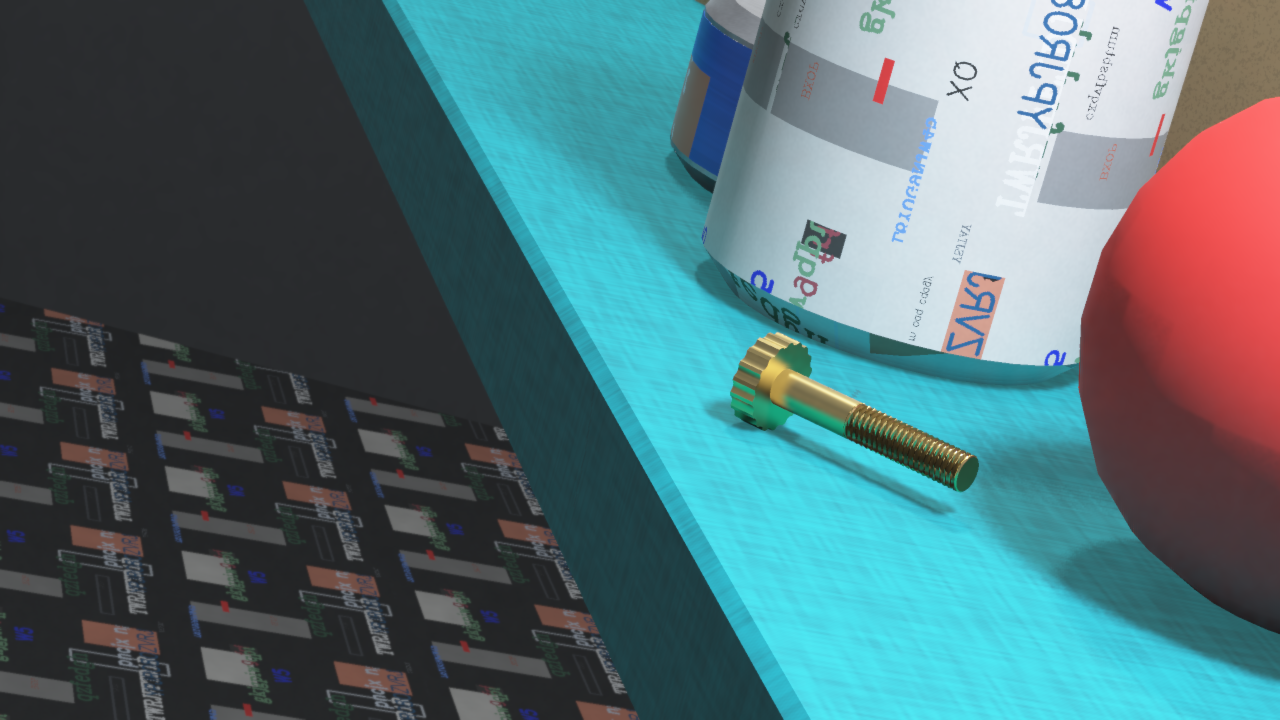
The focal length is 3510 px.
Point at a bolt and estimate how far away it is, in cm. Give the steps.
Location: (790, 392)
Endpoints: (738, 366), (975, 476)
Size in pixels = √((975 − 738)² + (476 − 366)²) = 261 px
Physical size ≈ 4.0 cm
Distance = focal length × physical size ÷ size in pixels = 3510 × 4.0 ÷ 261 = 53.8 cm
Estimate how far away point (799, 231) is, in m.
0.58
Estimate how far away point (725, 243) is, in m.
0.59
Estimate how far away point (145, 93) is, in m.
3.46
